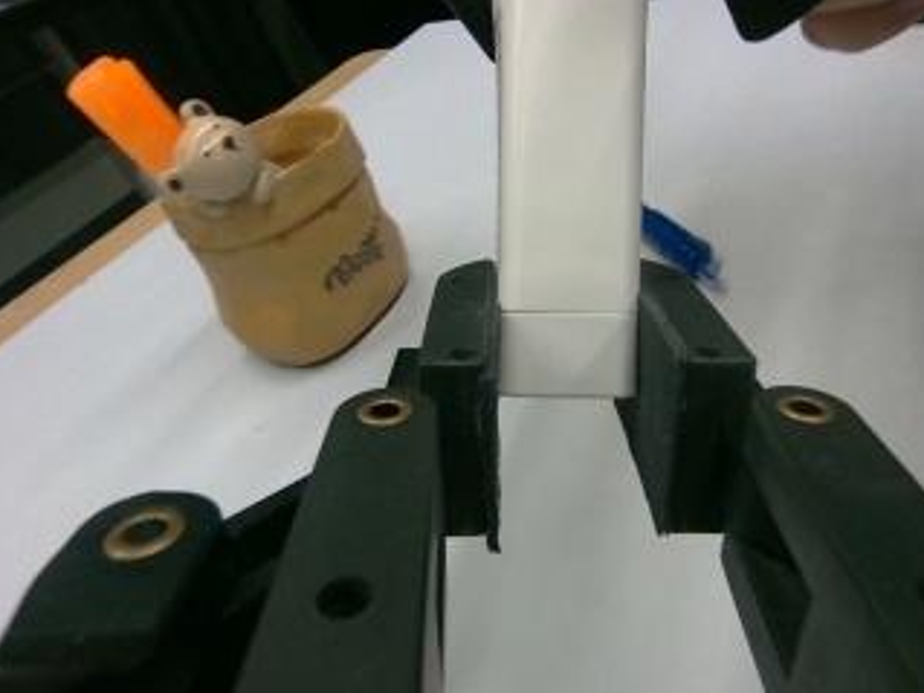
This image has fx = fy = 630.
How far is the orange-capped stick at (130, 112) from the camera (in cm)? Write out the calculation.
Real span ≈ 2.1 cm
Endpoints: (109, 134), (152, 91)
Span in the image = √((152 − 109)² + (134 − 91)²) = 61 px
Distance = focal length × real span ÷ span in the image = 630 × 2.1 ÷ 61 = 21.7 cm
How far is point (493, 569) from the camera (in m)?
0.18
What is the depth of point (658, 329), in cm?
8.7
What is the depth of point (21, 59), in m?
1.71
